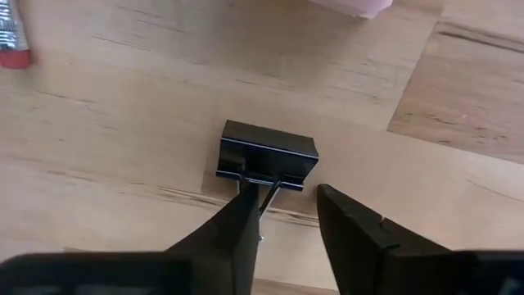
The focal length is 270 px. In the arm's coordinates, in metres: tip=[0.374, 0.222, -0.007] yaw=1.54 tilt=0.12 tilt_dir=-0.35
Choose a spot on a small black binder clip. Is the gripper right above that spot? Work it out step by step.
Small black binder clip: pixel (268, 153)
Going straight down, the gripper lands at: (292, 190)
Offset right in the image ≈ -0.010 m
Offset up in the image ≈ 0.022 m
Image right, in the arm's axes = (cos(yaw), sin(yaw)) = (cos(1.54), sin(1.54)) = (0.031, 1.000)
Image up, in the arm's axes = (-sin(yaw), cos(yaw)) = (-1.000, 0.031)
Move = offset right · image right + offset up · image up = -0.010 · (0.031, 1.000) + 0.022 · (-1.000, 0.031) = (-0.022, -0.009) m
New position = tip + move = (0.374, 0.222) + (-0.022, -0.009) = (0.352, 0.213) m
Distance to move = √((-0.022)² + (-0.009)²) = 0.024 m
Lined up (within 0.02 m)? 0.024 ≥ 0.02, so no
